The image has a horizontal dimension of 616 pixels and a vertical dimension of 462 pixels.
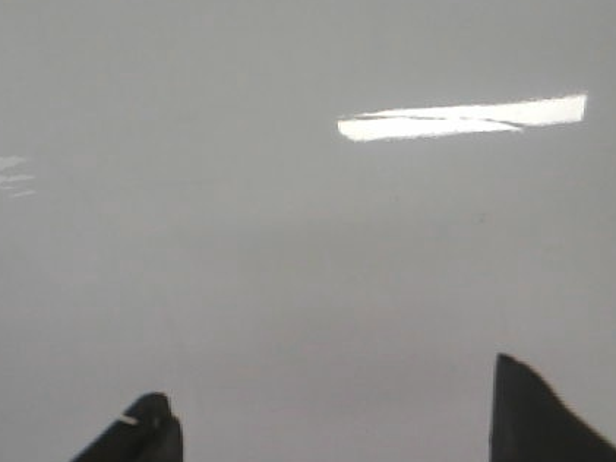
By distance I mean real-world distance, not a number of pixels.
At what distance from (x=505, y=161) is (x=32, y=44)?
0.260 meters

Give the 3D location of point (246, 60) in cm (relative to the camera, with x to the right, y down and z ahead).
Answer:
(-3.2, -9.0, 38.4)

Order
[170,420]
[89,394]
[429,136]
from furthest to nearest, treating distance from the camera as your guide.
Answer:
[89,394], [429,136], [170,420]

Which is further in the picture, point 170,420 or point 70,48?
point 70,48

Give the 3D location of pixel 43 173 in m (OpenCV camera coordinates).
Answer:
(-0.146, -0.032, 0.403)

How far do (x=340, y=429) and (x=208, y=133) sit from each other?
0.176 metres

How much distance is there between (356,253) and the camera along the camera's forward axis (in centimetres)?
38.4

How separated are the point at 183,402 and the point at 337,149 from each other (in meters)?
0.165

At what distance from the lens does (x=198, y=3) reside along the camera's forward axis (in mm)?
385

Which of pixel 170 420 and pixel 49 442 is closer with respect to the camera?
pixel 170 420

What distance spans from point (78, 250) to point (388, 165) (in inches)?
6.99

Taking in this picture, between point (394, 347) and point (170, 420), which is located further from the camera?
point (394, 347)

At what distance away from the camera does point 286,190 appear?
386 millimetres

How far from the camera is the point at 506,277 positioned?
37.5cm

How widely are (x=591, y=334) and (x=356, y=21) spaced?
20.4cm

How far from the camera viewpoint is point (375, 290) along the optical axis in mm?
385

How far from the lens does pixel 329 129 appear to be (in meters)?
0.380

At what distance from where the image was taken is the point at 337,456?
1.302 ft

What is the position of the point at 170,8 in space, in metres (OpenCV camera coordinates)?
(-0.073, -0.118, 0.387)

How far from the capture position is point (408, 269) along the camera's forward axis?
381 mm

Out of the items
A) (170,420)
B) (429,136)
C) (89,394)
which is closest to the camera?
(170,420)

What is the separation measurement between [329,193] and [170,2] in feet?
0.432

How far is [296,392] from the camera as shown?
1.299ft
